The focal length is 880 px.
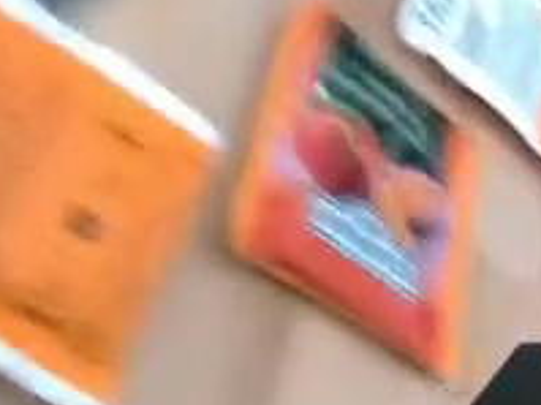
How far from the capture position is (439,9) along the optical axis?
9.87 inches

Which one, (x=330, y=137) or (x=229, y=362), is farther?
(x=330, y=137)

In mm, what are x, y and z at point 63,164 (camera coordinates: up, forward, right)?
(6, 158, -33)

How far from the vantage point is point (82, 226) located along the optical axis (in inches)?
6.12

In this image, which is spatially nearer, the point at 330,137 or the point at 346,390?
the point at 346,390

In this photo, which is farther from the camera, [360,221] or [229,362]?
[360,221]

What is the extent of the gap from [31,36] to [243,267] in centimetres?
5.5

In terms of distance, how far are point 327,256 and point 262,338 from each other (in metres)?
0.02

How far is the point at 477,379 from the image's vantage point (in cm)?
20.5

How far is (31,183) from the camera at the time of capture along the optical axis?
153 mm

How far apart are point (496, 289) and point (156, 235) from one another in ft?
0.32

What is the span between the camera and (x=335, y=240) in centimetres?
19.0

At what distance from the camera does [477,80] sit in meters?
0.25

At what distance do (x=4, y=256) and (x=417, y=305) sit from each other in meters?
0.09

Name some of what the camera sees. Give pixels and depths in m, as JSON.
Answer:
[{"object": "red-orange sachet", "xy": [362, 186], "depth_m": 0.202}]

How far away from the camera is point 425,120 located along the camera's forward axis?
229mm

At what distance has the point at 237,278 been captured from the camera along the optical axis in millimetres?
174

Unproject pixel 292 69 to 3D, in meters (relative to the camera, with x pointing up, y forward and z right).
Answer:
(0.030, 0.204, 0.006)
